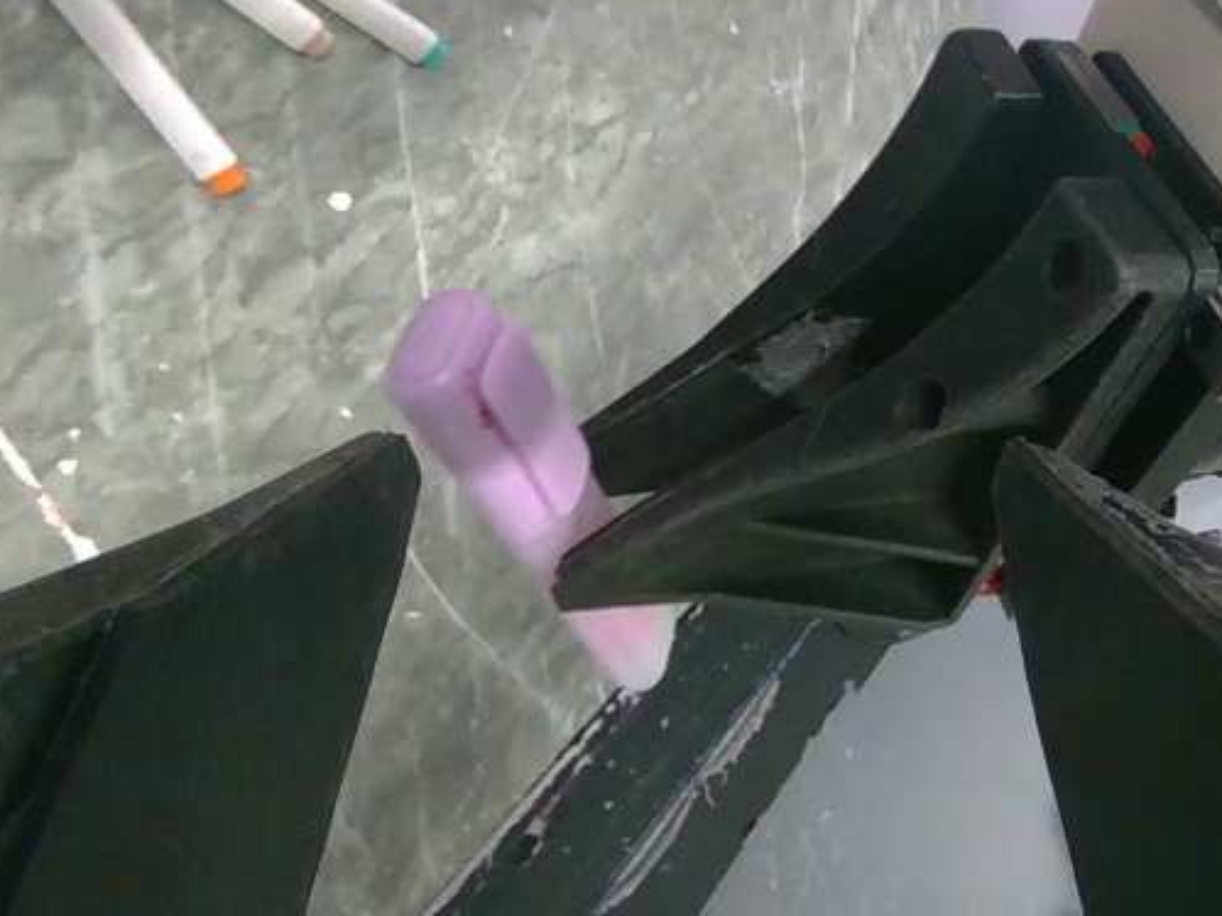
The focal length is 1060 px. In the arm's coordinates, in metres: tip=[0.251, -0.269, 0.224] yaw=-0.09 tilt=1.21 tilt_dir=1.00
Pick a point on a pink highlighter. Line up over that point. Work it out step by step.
Pink highlighter: at (468, 383)
Spot straight below the gripper: (111, 438)
Offset right in the picture: about -0.015 m (as if seen from straight overhead; perspective puts the point's pixel right of the landing spot)
Offset up in the picture: about 0.011 m
Picture right, in the arm's axes = (cos(yaw), sin(yaw)) = (cos(-0.09), sin(-0.09)) = (0.996, -0.090)
Picture up, in the arm's axes = (-sin(yaw), cos(yaw)) = (0.090, 0.996)
Move = offset right * picture right + offset up * picture up = -0.015 * (0.996, -0.090) + 0.011 * (0.090, 0.996) = (-0.014, 0.012) m
Goal = tip + move = (0.251, -0.269) + (-0.014, 0.012) = (0.237, -0.257) m
Distance to move = sqrt((-0.014)^2 + 0.012^2) = 0.018 m
Lined up already (within 0.02 m)? 0.018 < 0.02, so yes
